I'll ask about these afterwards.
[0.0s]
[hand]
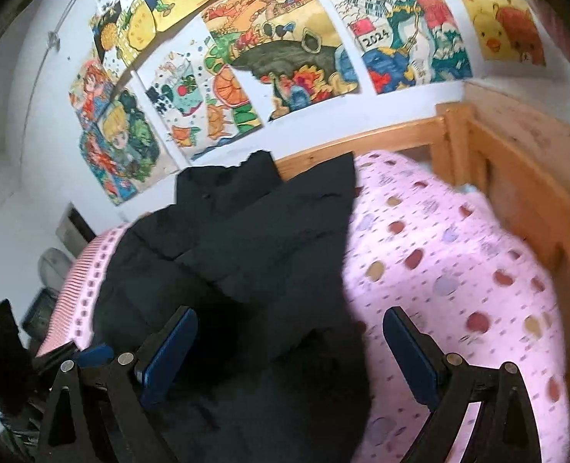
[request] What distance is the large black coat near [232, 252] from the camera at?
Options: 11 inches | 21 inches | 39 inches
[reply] 11 inches
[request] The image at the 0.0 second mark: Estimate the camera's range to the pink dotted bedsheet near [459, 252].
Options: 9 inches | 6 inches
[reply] 6 inches
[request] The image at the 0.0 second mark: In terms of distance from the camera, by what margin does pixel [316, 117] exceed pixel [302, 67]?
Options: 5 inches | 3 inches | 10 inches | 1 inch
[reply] 3 inches
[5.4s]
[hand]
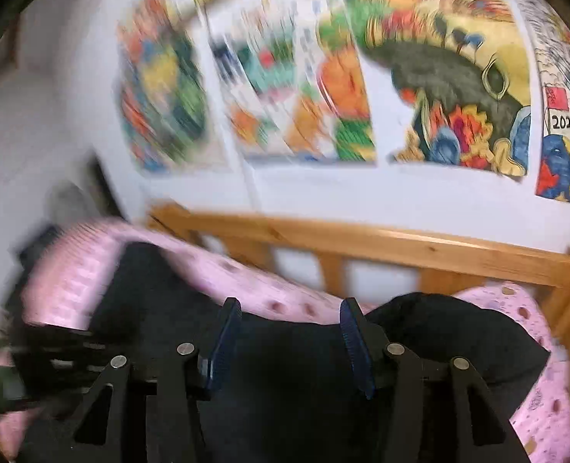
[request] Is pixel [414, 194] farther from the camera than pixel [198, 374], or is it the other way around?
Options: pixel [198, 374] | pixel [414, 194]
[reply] pixel [414, 194]
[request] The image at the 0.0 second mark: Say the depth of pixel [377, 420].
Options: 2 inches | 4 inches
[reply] 4 inches
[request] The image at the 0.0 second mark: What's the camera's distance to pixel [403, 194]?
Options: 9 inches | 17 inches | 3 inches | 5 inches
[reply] 9 inches
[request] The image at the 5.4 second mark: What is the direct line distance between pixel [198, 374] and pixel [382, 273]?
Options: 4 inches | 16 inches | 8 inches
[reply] 16 inches
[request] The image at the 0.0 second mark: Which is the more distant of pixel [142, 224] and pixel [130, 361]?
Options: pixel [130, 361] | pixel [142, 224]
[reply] pixel [142, 224]
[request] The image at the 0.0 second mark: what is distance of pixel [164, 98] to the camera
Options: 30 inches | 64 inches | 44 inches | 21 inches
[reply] 21 inches
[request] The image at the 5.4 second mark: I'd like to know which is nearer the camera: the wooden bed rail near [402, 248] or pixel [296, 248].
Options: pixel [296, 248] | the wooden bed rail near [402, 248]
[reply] the wooden bed rail near [402, 248]
